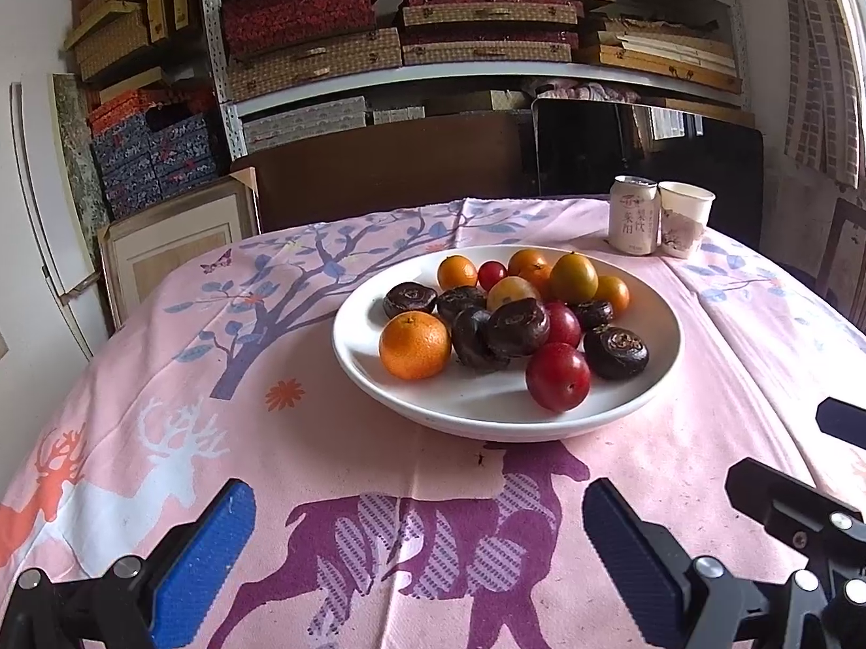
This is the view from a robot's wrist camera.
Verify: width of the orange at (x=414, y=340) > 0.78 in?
Yes.
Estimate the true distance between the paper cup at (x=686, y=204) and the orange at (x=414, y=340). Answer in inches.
14.7 in.
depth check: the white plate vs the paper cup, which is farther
The paper cup.
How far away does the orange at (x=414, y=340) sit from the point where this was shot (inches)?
9.7 in.
